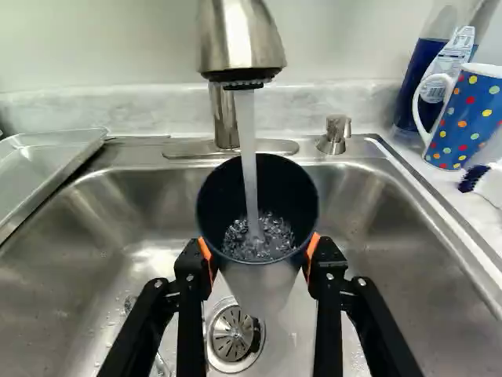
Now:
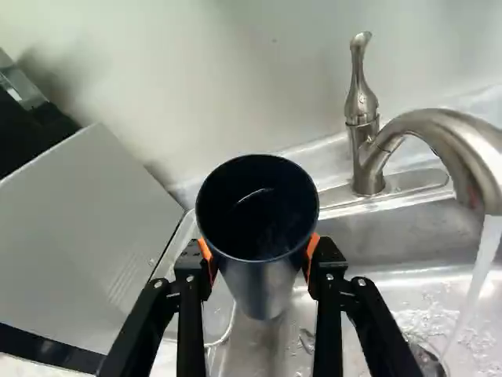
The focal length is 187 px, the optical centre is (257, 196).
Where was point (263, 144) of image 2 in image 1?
[127, 66]
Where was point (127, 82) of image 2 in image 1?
out of view
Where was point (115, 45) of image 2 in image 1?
out of view
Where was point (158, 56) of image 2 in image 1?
out of view
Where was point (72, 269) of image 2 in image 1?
out of view
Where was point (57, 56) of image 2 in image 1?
out of view
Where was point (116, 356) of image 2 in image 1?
on the gripper
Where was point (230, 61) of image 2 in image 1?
out of view
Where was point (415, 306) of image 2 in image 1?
hidden
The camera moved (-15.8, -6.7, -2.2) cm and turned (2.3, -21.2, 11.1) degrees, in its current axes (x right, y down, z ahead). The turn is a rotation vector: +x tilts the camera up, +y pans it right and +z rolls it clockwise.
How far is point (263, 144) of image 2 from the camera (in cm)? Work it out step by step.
Same point in image 1: (127, 66)
Lens distortion: small
Without the rotation = (127, 66) rotated by (-2.3, 21.2, -11.1) degrees = (197, 114)
Parallax in x = 197 - 263 = -66 px
Pixels from centre = 197 - 257 = -60 px
Depth = (focal length * move right - pixels from centre * move ahead) / parallax = (187 * (-15.8) - (-60) * (-2.2)) / (-66) = (-2954.6 - 132) / (-66) = -3086.6 / (-66) = 46.8 cm
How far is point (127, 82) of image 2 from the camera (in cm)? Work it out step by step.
Same point in image 1: out of view, so can't triangulate
Depth by eye ~ 39.7 cm
